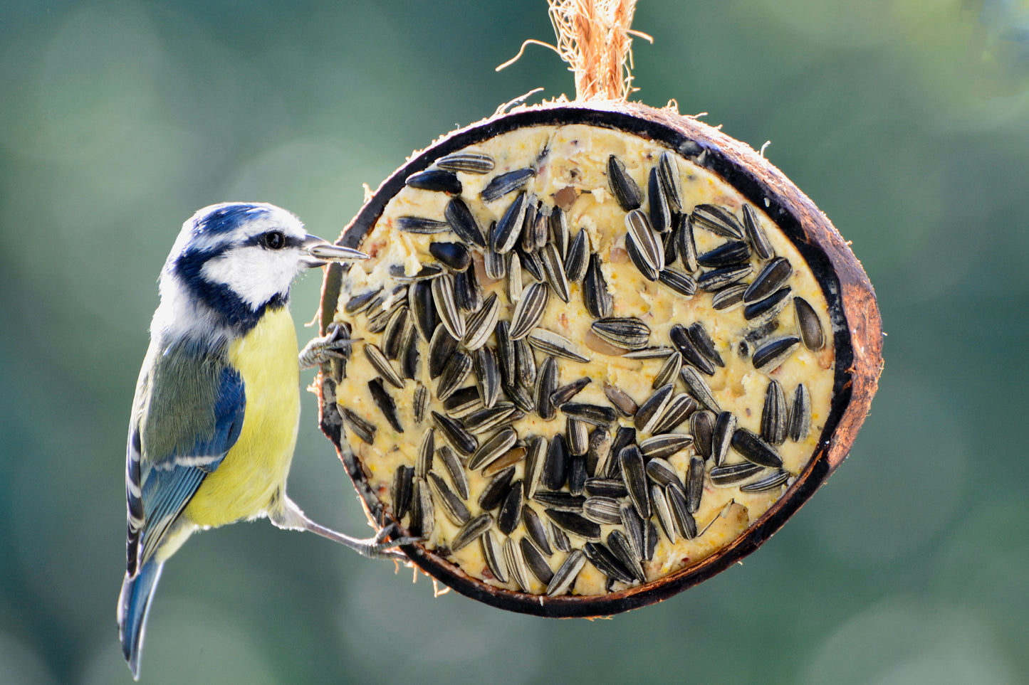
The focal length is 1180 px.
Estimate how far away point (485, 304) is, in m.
0.261
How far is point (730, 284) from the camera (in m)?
0.247
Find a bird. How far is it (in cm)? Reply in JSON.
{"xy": [220, 396], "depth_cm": 28.1}
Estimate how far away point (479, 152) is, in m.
0.254
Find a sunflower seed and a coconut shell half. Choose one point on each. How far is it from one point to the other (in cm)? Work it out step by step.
Sunflower seed: pixel (774, 415), depth ~ 24.8 cm
Coconut shell half: pixel (756, 193), depth ~ 24.0 cm
Offset across the image ~ 4.6 cm
Depth offset = 24.8 - 24.0 = 0.8 cm
Distance = sqrt(offset across the image**2 + depth offset**2) = sqrt(4.6**2 + 0.8**2) = 4.7 cm
